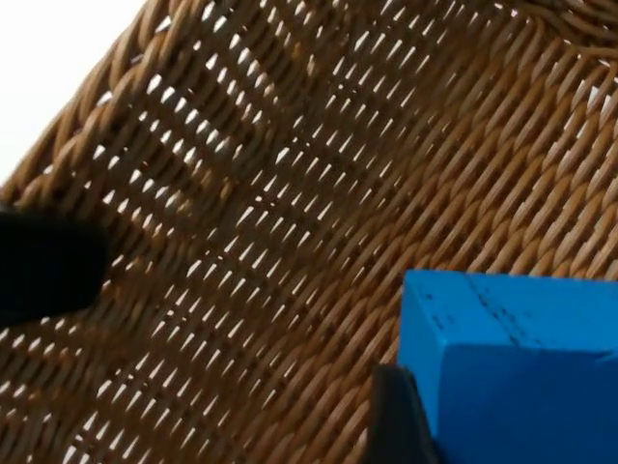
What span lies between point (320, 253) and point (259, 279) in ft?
0.09

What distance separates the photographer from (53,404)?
18.6 cm

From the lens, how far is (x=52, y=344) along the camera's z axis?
0.18m

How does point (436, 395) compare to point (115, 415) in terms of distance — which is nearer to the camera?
point (436, 395)

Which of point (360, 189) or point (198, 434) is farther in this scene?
point (360, 189)

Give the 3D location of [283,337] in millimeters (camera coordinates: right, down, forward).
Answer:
(-9, 33, 220)

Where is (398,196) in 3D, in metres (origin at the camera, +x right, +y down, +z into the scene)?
(0.035, -0.020, 0.231)

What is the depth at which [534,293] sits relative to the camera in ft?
0.39

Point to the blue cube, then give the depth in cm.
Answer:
(521, 359), 9.2 cm

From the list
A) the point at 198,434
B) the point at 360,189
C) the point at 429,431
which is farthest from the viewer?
the point at 360,189

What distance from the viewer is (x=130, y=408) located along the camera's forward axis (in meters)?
0.20

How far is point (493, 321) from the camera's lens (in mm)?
102

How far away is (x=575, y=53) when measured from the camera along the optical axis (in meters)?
0.24

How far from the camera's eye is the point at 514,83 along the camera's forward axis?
23.6cm

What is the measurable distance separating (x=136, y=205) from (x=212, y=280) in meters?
0.04

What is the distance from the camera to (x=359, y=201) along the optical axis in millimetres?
229

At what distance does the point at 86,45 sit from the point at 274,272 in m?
0.21

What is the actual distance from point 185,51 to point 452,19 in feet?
0.37
